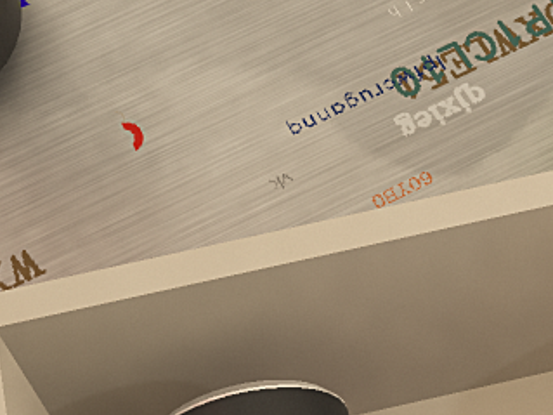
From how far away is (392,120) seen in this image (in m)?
0.671

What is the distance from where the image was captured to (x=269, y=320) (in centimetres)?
48.9

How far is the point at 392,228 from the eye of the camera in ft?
1.492

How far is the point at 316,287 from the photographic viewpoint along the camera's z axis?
18.60 inches

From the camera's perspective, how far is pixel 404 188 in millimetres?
654
